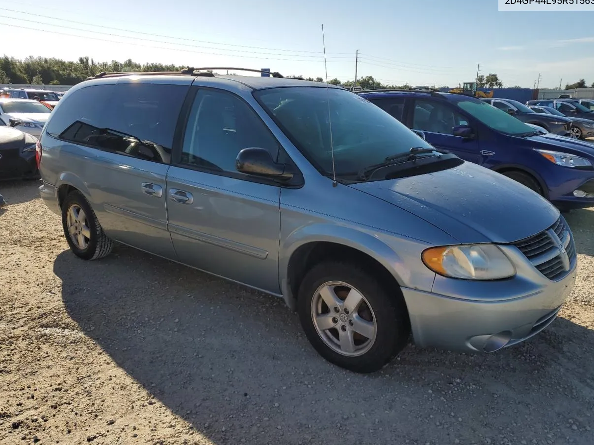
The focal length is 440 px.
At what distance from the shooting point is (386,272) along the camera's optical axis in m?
2.55

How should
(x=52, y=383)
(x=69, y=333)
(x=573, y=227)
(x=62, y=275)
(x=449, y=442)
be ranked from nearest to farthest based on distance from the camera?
(x=449, y=442) → (x=52, y=383) → (x=69, y=333) → (x=62, y=275) → (x=573, y=227)

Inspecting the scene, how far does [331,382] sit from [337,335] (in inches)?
11.6

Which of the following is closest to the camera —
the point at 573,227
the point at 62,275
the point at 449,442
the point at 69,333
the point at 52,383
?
the point at 449,442

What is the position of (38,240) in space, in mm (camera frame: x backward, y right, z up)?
(-5267, -3102, -220)

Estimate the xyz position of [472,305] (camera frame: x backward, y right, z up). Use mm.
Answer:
(-2284, 917, -434)

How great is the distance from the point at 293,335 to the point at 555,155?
4.55 m

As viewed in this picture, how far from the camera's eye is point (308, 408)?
98.8 inches

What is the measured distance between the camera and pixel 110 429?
93.3 inches

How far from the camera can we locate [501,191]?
9.60 ft

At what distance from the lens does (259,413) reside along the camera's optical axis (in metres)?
2.47

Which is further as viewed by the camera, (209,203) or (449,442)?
(209,203)

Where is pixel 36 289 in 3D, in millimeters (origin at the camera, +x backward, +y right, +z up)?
(-3975, -2358, -605)

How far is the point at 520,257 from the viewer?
2.41m

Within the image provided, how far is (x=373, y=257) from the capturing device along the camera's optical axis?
2493mm

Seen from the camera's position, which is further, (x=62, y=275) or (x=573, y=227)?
(x=573, y=227)

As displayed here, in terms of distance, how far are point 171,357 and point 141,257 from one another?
2026mm

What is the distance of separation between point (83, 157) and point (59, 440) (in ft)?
8.72

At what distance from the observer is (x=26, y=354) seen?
3.03m

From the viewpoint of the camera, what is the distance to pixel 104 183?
3953mm

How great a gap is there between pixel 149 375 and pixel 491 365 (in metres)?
2.23

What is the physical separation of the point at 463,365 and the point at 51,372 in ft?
8.80
